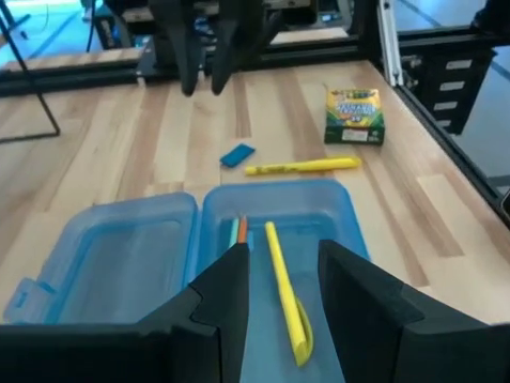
Centering the claw on the yellow marker at (300, 332) means moving it 1.1 inches to the right and 5.0 inches down.
In the pointing direction, the distance still to close between the jaws and the small blue eraser at (231, 159) is 12.9 inches.
The forward distance from the fingertips along the approach axis to the yellow marker at (300, 332) is 4.4 inches.
In the left-right direction, the small blue eraser at (231, 159) is displaced from the claw by 1.4 inches to the left.
